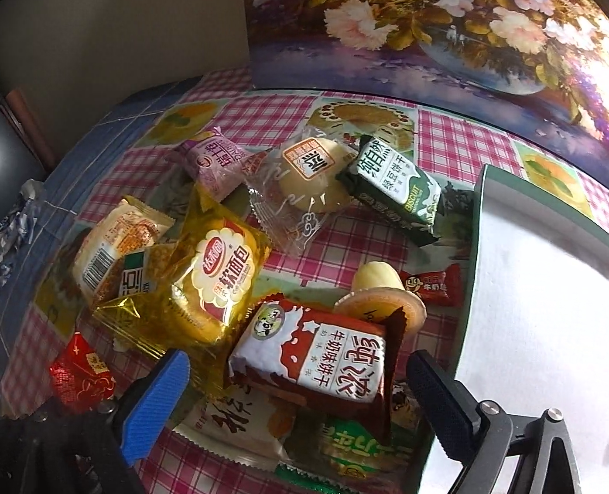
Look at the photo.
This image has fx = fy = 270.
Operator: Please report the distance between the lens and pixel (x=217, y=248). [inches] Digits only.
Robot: 5.0
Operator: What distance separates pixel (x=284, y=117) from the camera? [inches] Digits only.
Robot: 11.2
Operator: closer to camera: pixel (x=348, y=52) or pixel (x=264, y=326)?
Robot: pixel (x=264, y=326)
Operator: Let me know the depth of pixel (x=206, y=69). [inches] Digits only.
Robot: 17.1
